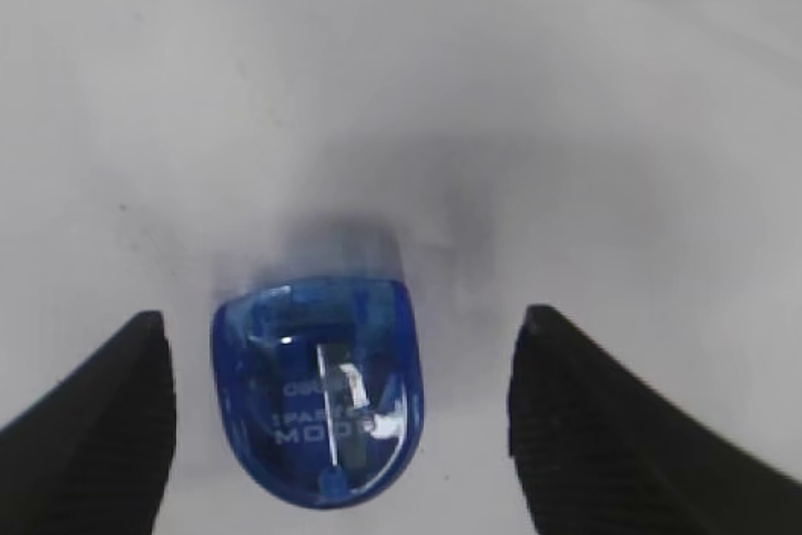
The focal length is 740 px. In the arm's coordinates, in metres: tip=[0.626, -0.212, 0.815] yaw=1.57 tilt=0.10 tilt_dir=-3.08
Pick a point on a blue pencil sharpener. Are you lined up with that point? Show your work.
Blue pencil sharpener: at (319, 380)
Where the gripper would land: (337, 303)
Gap right in the picture: about -0.003 m
Gap up in the picture: about -0.011 m
Picture right, in the arm's axes = (cos(yaw), sin(yaw)) = (cos(1.57), sin(1.57)) = (0.001, 1.000)
Picture up, in the arm's axes = (-sin(yaw), cos(yaw)) = (-1.000, 0.001)
Move = gap right * picture right + gap up * picture up = -0.003 * (0.001, 1.000) + (-0.011) * (-1.000, 0.001) = (0.011, -0.003) m
Goal = tip + move = (0.626, -0.212) + (0.011, -0.003) = (0.637, -0.215) m
Distance to move = sqrt(0.011^2 + (-0.003)^2) = 0.011 m
Lined up (within 0.02 m)? 0.011 < 0.02, so yes
